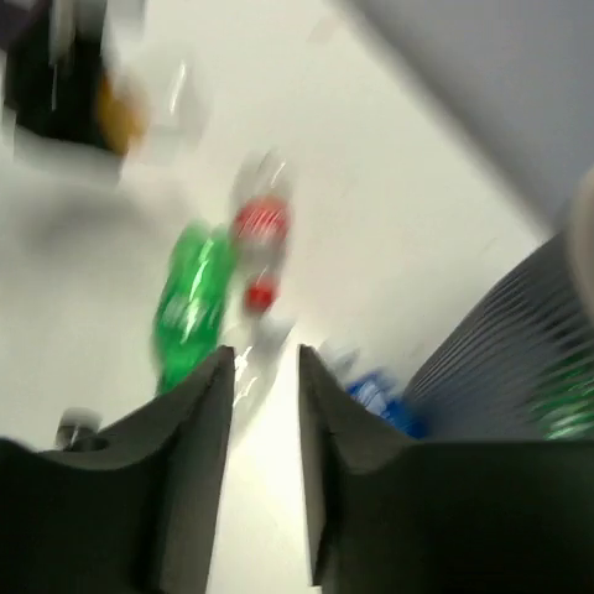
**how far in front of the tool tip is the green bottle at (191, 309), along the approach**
~19.1 centimeters

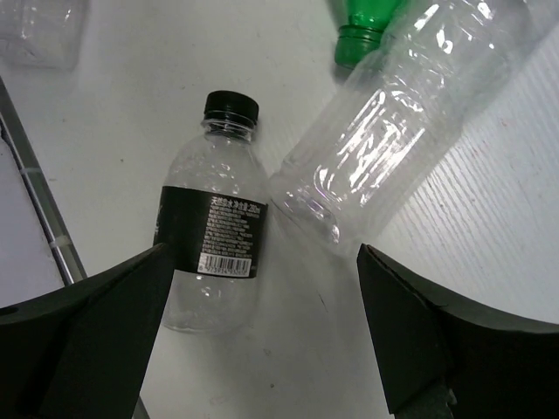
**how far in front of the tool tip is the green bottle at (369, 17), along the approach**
~12.0 centimeters

